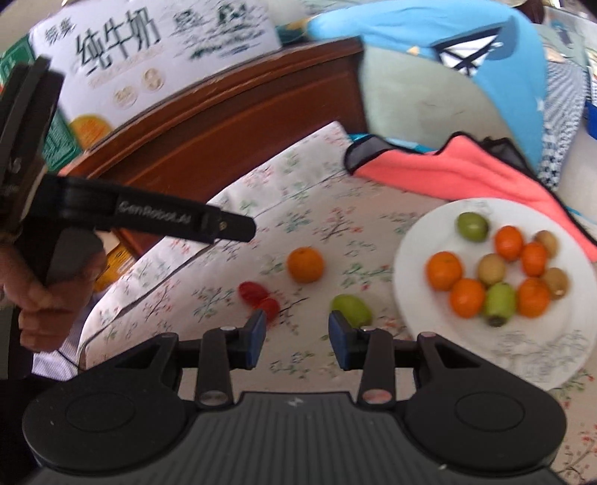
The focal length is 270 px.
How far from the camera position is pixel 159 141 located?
0.954 ft

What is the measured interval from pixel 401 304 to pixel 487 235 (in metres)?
0.11

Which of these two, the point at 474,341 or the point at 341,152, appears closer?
the point at 474,341

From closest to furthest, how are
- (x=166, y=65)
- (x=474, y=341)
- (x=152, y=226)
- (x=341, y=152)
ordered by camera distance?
(x=152, y=226), (x=474, y=341), (x=166, y=65), (x=341, y=152)

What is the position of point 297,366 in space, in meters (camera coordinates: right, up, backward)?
(0.002, -0.088, -0.199)

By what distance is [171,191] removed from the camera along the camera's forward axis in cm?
33.4

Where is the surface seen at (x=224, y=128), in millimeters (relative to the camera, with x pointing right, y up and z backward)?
(-91, 161, -331)

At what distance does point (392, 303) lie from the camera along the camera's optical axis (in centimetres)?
21.0

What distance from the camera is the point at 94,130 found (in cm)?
24.2

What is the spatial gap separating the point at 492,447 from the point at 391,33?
0.46 m

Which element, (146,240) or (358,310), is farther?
(146,240)

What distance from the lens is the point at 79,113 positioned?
0.22 metres

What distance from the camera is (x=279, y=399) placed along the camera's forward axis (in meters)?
0.06

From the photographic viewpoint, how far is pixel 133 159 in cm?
28.3

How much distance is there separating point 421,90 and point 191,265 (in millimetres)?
405

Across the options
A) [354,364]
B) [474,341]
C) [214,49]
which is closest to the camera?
[354,364]

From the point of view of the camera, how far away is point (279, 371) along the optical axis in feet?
0.66

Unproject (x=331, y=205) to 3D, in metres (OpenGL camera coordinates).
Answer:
(0.044, 0.055, -0.329)

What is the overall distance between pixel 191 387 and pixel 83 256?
0.474ft

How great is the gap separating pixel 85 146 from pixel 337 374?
35.3cm

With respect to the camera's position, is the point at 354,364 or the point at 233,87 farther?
the point at 233,87

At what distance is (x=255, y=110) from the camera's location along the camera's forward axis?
13.46 inches

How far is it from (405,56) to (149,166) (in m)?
0.39
